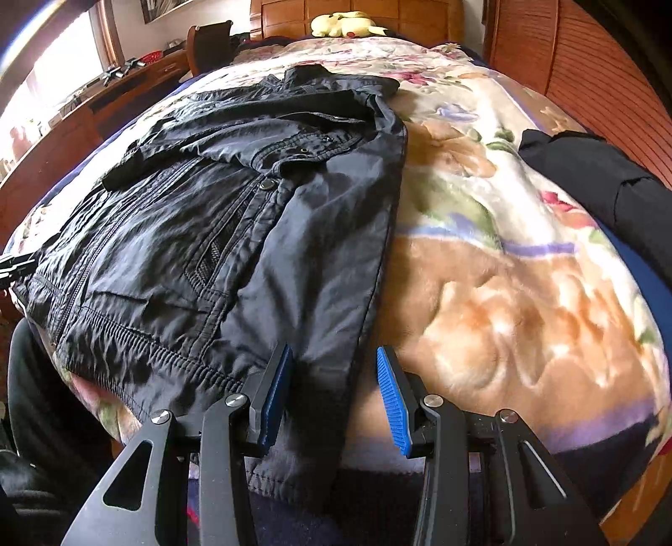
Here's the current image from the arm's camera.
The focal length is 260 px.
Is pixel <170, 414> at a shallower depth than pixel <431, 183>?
Yes.

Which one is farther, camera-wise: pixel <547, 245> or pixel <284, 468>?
It's pixel <547, 245>.

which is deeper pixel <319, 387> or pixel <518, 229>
The more distant is pixel <518, 229>.

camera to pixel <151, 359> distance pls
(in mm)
Maybe 112 mm.

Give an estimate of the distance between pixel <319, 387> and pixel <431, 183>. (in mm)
About 204 mm, straight-line.

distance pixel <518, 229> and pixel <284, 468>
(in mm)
About 244 mm, straight-line.

